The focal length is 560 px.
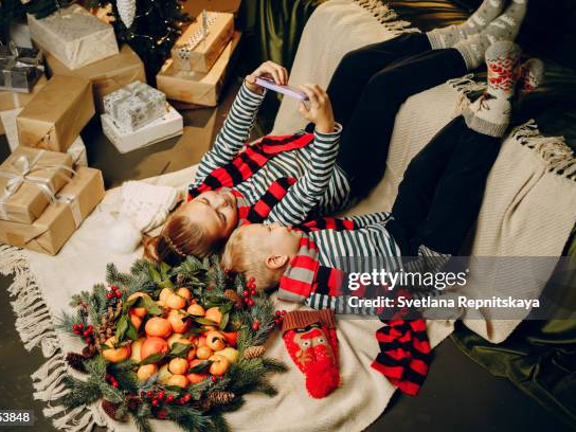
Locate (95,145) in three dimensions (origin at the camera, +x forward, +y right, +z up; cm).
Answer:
(209, -73, 27)

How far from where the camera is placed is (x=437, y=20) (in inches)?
73.8

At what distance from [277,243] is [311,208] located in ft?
0.52

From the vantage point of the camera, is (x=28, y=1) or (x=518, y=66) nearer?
(x=518, y=66)

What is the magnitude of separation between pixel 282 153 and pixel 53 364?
889 millimetres

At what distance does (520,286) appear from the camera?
4.69 ft

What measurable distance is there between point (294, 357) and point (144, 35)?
1482 millimetres

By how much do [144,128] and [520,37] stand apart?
132 centimetres

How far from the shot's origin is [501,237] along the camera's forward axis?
4.67 feet

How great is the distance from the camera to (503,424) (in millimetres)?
1366

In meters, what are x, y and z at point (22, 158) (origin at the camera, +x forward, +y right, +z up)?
(1.66, -0.80, 0.17)

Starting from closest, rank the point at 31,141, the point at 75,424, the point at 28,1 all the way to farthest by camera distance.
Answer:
the point at 75,424 < the point at 31,141 < the point at 28,1

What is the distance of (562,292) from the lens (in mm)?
1392

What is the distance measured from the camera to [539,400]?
1.40m

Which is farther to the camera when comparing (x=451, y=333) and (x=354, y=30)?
(x=354, y=30)

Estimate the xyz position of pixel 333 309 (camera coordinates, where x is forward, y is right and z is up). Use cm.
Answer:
(150, 12, -25)

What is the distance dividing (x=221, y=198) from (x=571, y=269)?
910 millimetres

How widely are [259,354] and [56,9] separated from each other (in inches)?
63.5

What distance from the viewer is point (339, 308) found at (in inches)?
59.5

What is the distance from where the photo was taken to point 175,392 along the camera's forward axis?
1.21m

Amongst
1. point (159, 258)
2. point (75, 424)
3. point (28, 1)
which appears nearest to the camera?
point (75, 424)

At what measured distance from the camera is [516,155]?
4.50 feet

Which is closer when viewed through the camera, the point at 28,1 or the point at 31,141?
the point at 31,141
